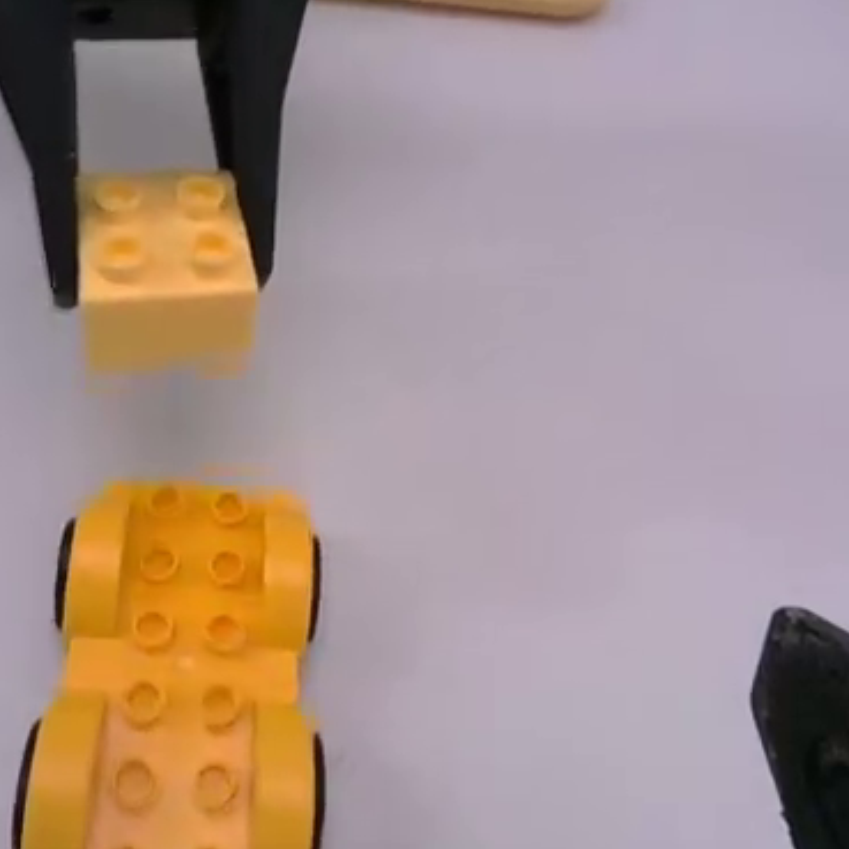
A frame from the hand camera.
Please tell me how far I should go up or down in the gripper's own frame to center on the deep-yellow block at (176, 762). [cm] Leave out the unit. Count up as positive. -8.8
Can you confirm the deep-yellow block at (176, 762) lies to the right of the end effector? Nope.
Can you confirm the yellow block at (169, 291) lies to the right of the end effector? Nope.
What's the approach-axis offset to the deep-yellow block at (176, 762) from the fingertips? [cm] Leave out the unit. 5.8
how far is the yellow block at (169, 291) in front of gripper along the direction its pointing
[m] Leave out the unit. 0.076
